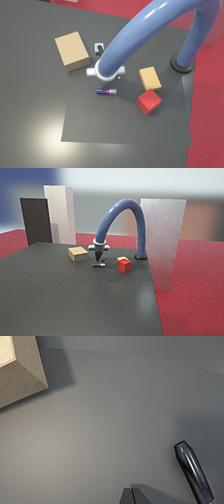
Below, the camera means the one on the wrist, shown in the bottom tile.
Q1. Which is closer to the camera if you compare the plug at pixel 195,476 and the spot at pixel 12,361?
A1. The spot at pixel 12,361, by the look of it.

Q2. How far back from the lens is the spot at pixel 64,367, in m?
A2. Approximately 0.123 m.

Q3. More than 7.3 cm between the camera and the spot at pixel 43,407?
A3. Yes.

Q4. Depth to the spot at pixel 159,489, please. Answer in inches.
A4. Its depth is about 4.5 in.

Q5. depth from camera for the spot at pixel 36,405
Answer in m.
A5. Roughly 0.120 m from the viewpoint.

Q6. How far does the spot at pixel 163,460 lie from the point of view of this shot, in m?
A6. That's 0.116 m.

